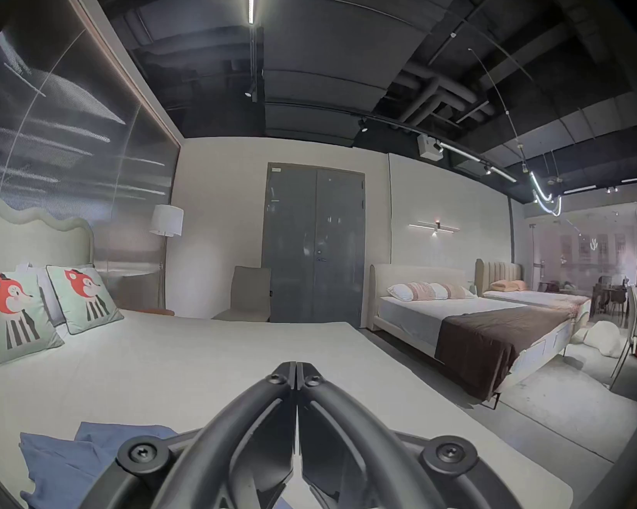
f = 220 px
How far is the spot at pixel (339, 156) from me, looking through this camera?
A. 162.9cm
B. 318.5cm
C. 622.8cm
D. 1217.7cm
B.
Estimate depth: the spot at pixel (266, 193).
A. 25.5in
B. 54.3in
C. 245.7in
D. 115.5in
D.
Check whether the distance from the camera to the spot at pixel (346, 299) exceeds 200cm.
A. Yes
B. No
A.
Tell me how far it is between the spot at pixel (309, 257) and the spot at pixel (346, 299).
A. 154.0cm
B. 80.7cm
B.
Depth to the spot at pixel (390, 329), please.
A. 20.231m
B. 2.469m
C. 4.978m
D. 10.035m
B.
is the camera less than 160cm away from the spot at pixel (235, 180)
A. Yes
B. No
B.
